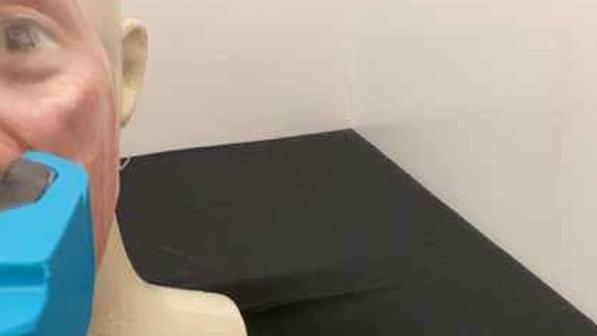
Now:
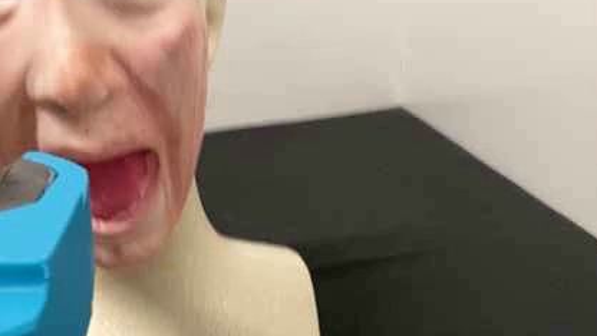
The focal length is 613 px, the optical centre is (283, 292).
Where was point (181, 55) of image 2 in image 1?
[81, 123]
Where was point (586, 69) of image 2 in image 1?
[525, 108]
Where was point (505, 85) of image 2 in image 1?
[449, 117]
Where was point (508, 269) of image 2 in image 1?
[451, 310]
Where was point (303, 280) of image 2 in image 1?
[237, 331]
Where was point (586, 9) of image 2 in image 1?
[524, 47]
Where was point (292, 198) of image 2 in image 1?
[236, 229]
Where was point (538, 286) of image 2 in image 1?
[480, 329]
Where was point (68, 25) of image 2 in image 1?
out of view
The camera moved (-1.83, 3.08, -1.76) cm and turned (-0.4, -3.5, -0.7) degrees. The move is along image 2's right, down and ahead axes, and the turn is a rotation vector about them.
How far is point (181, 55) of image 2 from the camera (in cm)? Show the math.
In image 1: (81, 123)
Lens distortion: small
Corrected for the turn = (81, 123) rotated by (0.4, 3.5, 0.7) degrees = (123, 119)
Shift in y = 119 − 55 = 64 px
Pixels from centre = 119 − 292 = -173 px
Depth = (focal length × move down − pixels from centre × move ahead) ÷ shift = (613 × 3.08 − (-173) × (-1.76)) ÷ 64 = (1888.04 − 304.48) ÷ 64 = 1583.56 ÷ 64 = 24.7 cm
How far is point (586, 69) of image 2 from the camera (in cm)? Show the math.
In image 1: (525, 108)
Lens distortion: too large to triangulate
Depth ≈ 51.1 cm
